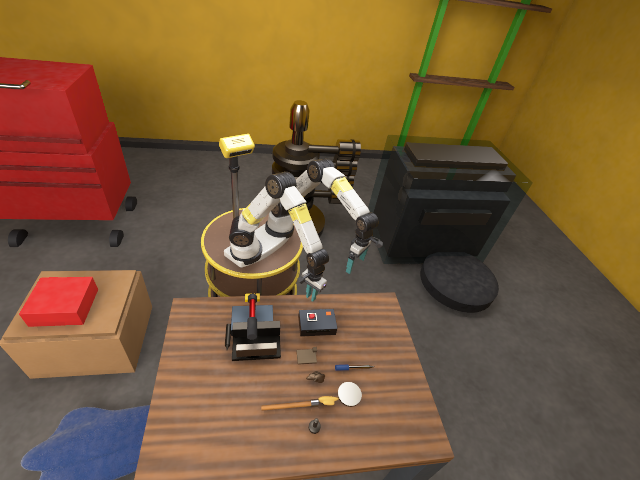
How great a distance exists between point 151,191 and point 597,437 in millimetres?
4248

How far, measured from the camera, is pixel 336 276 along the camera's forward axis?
3.103 metres

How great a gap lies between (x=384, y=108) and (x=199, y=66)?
2.251 metres

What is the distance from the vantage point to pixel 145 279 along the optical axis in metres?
2.822

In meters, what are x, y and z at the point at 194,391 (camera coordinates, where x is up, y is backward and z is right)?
(-0.633, -1.466, -0.524)

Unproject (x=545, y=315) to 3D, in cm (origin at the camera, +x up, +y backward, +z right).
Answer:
(-66.0, -306.9, 197.2)

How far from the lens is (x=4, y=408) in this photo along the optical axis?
2.024 metres

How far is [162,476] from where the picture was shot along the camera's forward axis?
123.8cm

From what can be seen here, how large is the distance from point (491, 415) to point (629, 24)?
381.5 centimetres

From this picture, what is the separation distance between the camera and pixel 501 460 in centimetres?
214.9

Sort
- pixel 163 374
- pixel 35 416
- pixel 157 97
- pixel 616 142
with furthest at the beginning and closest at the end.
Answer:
pixel 157 97
pixel 616 142
pixel 35 416
pixel 163 374

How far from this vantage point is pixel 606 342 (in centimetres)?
293.1

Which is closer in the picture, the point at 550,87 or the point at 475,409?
the point at 475,409

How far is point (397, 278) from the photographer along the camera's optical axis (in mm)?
3178

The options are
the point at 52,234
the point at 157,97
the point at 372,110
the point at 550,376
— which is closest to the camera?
the point at 550,376

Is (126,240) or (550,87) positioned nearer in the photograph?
(126,240)

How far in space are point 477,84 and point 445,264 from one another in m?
2.385

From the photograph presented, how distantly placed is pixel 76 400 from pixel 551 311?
366.8cm

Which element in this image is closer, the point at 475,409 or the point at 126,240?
the point at 475,409

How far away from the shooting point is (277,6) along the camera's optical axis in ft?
11.788

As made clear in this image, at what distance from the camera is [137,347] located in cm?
231.1

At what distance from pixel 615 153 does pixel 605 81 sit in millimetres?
762

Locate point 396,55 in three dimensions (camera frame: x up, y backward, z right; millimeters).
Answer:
(2138, -4067, 886)
